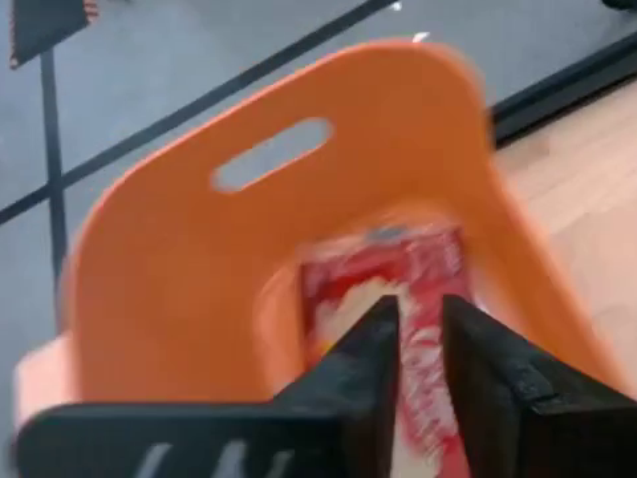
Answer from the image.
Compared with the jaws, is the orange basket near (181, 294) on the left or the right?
Left

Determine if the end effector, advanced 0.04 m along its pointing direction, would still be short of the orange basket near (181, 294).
Yes

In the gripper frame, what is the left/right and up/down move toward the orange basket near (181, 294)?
Left by 0.108 m and down by 0.038 m

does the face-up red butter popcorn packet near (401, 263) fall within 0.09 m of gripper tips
No

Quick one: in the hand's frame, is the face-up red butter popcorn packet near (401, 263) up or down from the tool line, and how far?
Down by 0.038 m

